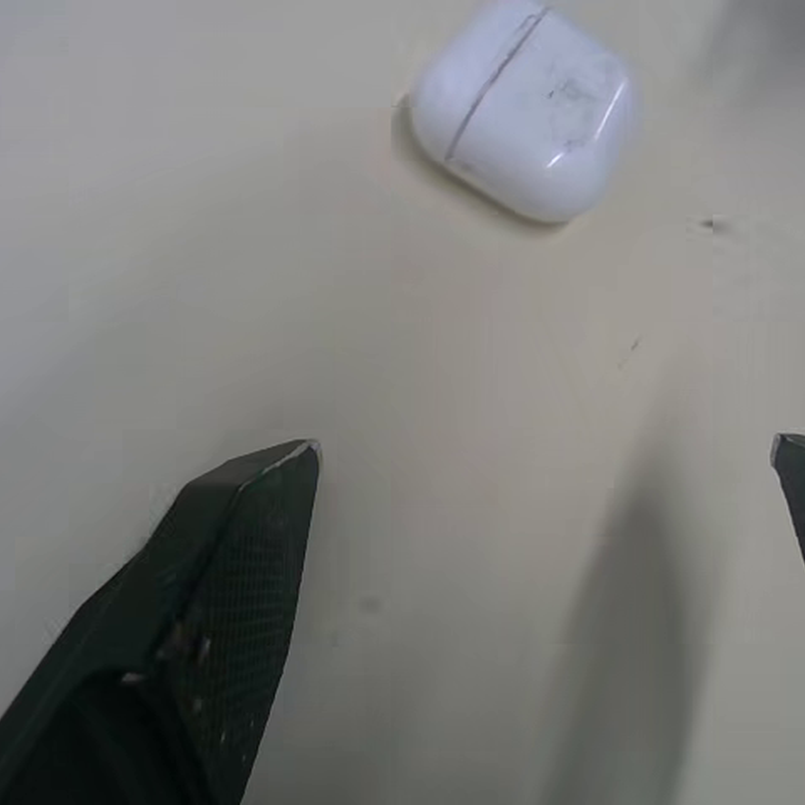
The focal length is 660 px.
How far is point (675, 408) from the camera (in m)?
0.151
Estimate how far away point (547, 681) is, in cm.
11.1
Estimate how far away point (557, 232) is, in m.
0.160
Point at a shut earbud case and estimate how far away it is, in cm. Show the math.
Position in the image: (524, 109)
Opposite edges: (441, 53), (614, 162)
Span in pixels = √((614 − 441)² + (162 − 53)²) = 204 px
True span ≈ 4.4 cm
Distance from the camera = focal length × true span / span in pixels = 660 × 4.4 / 204 = 14.2 cm
